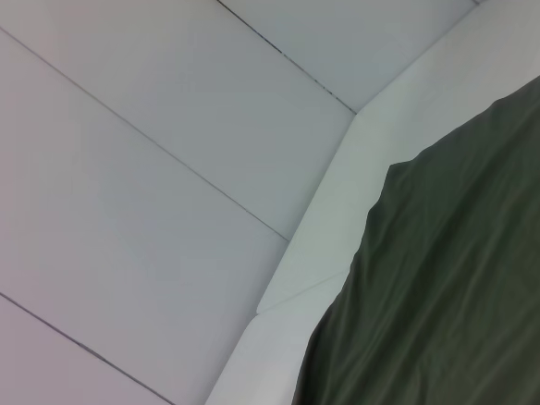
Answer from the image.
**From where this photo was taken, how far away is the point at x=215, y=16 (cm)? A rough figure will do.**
Around 121 centimeters

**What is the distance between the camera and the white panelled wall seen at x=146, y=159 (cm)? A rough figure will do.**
Around 107 centimeters

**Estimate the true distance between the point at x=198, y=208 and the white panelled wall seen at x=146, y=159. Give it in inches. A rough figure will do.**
Around 5 inches

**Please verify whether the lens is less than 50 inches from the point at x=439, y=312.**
Yes

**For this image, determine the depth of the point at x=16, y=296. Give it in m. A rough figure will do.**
Around 0.92 meters

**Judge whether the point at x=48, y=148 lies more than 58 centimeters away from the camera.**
Yes

